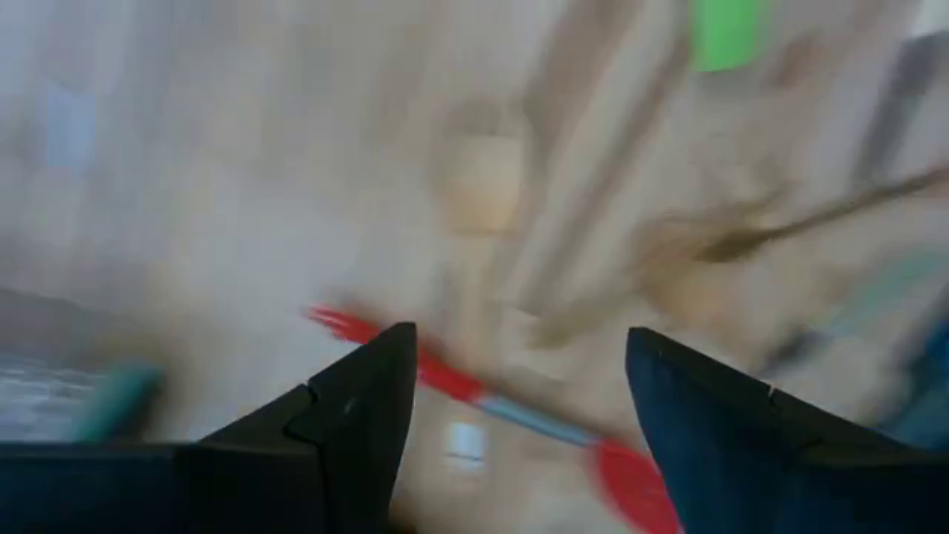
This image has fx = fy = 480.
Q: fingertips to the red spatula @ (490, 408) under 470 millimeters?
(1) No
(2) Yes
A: 2
